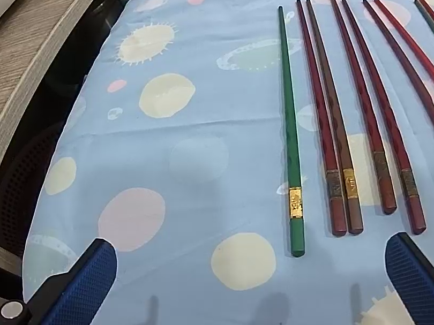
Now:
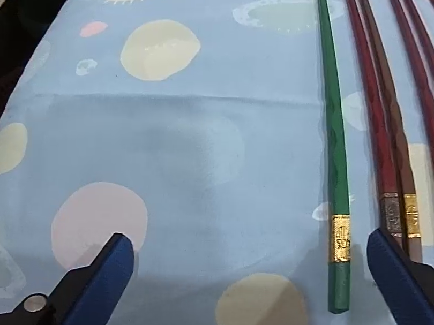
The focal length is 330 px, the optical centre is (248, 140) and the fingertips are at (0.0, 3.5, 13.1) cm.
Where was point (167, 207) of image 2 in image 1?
[177, 198]
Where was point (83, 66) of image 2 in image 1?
[112, 113]
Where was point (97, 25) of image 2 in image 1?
[119, 83]
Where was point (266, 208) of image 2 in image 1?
[243, 190]
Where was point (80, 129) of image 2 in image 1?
[115, 155]
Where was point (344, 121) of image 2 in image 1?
[297, 126]
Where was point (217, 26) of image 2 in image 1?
[206, 72]
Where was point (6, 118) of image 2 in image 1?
[57, 155]
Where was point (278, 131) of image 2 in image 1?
[251, 139]
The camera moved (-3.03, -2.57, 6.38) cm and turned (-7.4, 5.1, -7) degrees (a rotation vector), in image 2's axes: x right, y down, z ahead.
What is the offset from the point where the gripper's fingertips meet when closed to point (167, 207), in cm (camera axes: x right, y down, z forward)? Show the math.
In image 1: (177, 198)
Lens distortion: small
Corrected for the turn = (177, 198) rotated by (7.4, -5.1, 7) degrees = (143, 145)
Parallax in y = 145 - 207 = -62 px
Pixels from centre = 145 - 140 = 5 px
Depth = (focal length * move down - pixels from centre * move ahead) / parallax = (330 * (-2.57) - 5 * 6.38) / (-62) = (-848.1 - 31.9) / (-62) = -880 / (-62) = 14.2 cm
Right of the camera ≈ -3.6 cm
Down from the camera ≈ 3.0 cm
From the fingertips = (right, down, depth) - fingertips = (-3.6, 3.0, 14.2) - (0.0, 3.5, 13.1) = (-3.6, -0.5, 1.1) cm
If I closed now, would that point be between the fingertips? maybe
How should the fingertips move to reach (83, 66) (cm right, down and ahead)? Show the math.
In image 1: (112, 113)
Lens distortion: too large to triangulate
Depth ≈ 18.0 cm
Right of the camera ≈ -10.1 cm
Down from the camera ≈ -4.5 cm
From the fingertips = (right, down, depth) - fingertips = (-10.1, -4.5, 18.0) - (0.0, 3.5, 13.1) = (-10.1, -8.0, 4.9) cm
If I closed now, would that point be between the fingertips? no
